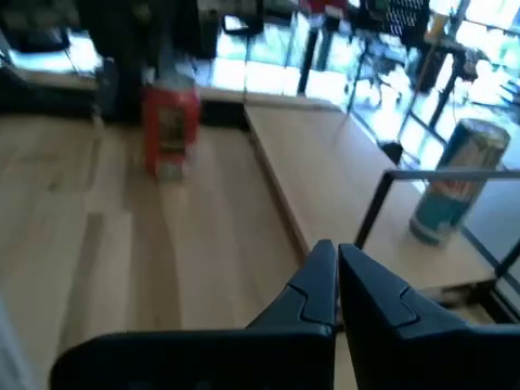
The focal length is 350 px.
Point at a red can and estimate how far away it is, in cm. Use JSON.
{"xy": [170, 102], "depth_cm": 38.4}
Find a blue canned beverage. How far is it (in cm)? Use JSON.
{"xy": [479, 141], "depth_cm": 32.0}
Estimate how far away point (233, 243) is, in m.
0.386
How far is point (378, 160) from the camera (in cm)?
53.1
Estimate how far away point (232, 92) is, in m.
0.712
